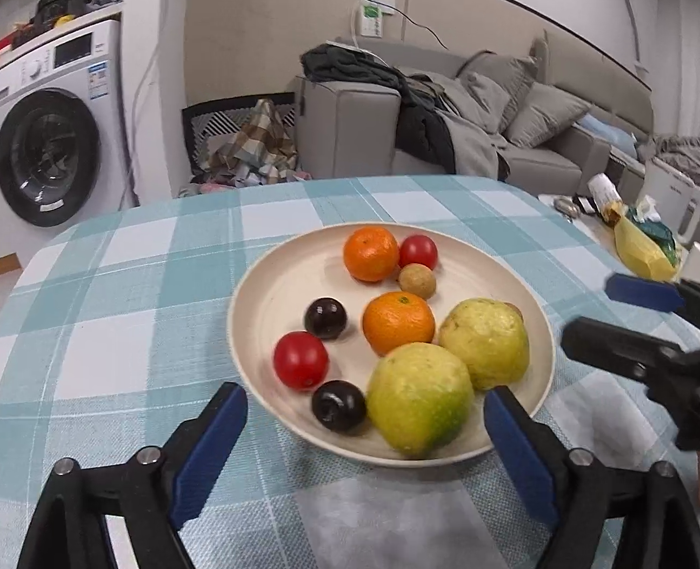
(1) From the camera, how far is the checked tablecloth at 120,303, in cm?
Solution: 21.3 cm
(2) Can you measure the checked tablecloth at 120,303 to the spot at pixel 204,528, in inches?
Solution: 7.1 in
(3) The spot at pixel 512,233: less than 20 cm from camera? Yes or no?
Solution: no
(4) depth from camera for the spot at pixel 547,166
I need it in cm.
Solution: 109.3 cm
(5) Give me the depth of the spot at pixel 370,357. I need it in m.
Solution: 0.190 m
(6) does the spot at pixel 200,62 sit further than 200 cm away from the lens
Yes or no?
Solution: no
